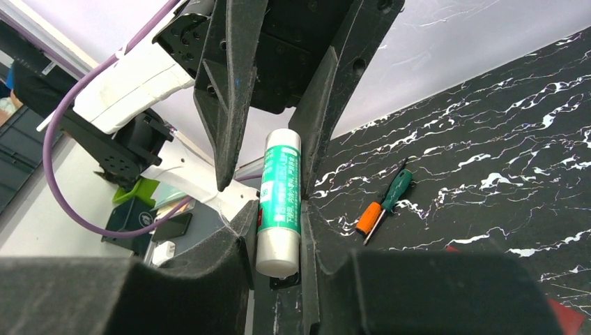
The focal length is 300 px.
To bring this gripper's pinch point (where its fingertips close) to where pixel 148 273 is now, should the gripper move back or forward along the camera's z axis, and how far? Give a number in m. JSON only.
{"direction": "back", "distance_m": 0.109}

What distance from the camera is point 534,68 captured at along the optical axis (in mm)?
572

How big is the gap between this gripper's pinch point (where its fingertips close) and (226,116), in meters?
0.058

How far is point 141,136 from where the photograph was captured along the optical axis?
1.407 feet

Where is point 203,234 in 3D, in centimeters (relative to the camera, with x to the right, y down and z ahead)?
(-25.7, 17.7, 84.0)

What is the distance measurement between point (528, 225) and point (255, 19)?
0.479 m

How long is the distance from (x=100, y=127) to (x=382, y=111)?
58.6 centimetres

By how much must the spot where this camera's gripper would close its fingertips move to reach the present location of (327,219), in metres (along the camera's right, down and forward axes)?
(0.073, 0.085, 0.488)

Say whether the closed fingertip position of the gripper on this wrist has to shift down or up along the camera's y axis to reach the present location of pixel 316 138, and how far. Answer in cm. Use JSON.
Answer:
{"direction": "up", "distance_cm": 3.4}

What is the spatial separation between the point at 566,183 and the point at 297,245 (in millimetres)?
499

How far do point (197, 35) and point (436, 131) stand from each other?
517 mm

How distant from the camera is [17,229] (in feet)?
5.970

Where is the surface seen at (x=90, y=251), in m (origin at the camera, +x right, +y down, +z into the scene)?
(-1.449, 0.570, 2.106)

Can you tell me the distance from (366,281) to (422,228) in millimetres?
522

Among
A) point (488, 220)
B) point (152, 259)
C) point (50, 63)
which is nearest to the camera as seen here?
point (488, 220)

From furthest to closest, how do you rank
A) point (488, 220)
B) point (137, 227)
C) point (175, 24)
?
point (137, 227) > point (488, 220) > point (175, 24)

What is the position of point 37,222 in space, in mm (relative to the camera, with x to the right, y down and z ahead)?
(-1654, 331, 1915)

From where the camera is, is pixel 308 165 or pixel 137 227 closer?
pixel 308 165

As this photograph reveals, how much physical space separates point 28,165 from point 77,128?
2156 millimetres

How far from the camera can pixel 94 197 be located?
7.979 ft

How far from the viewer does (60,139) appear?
236.5 cm

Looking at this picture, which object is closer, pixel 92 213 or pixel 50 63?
pixel 50 63

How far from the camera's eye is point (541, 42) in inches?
23.56

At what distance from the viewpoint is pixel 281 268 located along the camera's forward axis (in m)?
0.120

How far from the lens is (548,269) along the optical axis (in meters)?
0.389

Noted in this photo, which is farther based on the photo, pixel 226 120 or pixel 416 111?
pixel 416 111

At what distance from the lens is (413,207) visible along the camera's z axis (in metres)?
0.544
